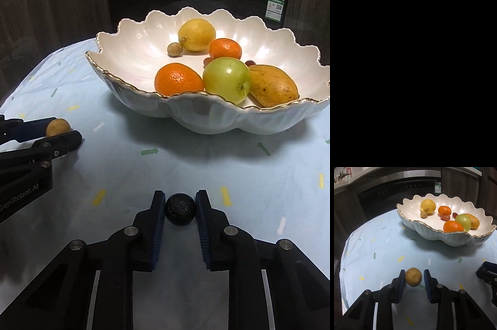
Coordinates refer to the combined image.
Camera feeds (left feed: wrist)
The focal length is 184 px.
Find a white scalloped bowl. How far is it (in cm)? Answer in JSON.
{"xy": [133, 47], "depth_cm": 21.7}
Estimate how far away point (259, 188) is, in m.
0.130
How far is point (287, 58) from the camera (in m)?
0.210
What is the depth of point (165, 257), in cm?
10.1
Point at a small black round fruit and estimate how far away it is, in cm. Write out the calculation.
Position in the image: (180, 208)
Endpoints: (180, 193), (180, 226)
Size in the image = 226 - 193 = 33 px
Actual size ~ 2.2 cm
Distance from the camera = focal length * actual size / size in the image = 184 * 2.2 / 33 = 12.3 cm
